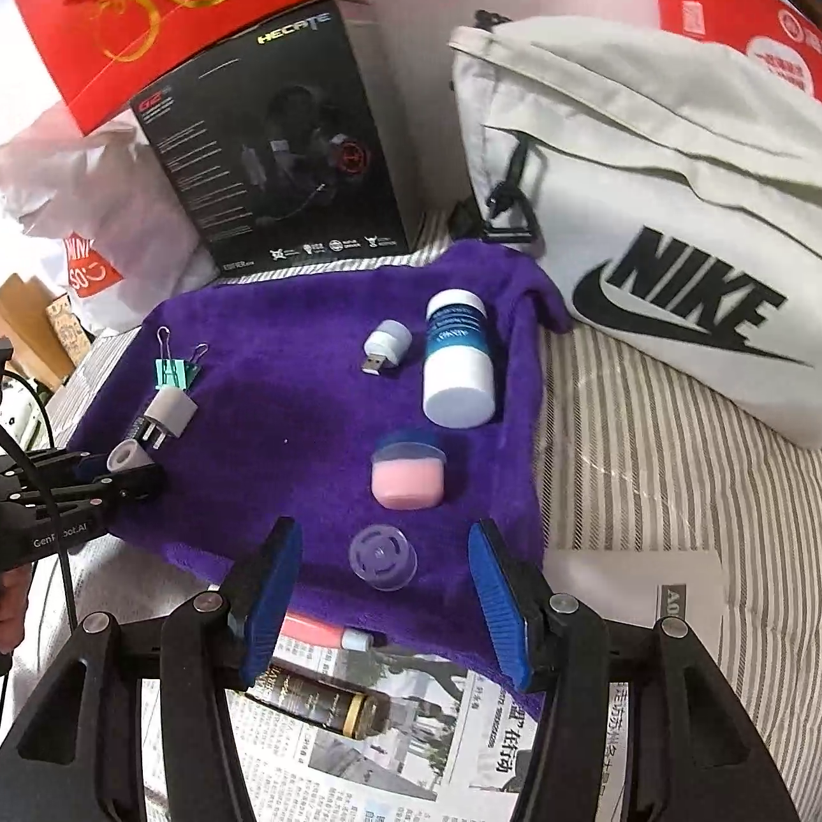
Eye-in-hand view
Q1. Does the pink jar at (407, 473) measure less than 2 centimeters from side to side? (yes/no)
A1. No

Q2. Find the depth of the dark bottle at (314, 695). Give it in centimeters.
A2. 14 centimeters

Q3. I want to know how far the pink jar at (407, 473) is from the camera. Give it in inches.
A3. 7 inches

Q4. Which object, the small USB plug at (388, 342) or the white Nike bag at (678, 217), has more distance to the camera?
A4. The small USB plug

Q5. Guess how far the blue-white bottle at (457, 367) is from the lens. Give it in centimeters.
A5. 18 centimeters

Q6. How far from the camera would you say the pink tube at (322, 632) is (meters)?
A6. 0.15 meters

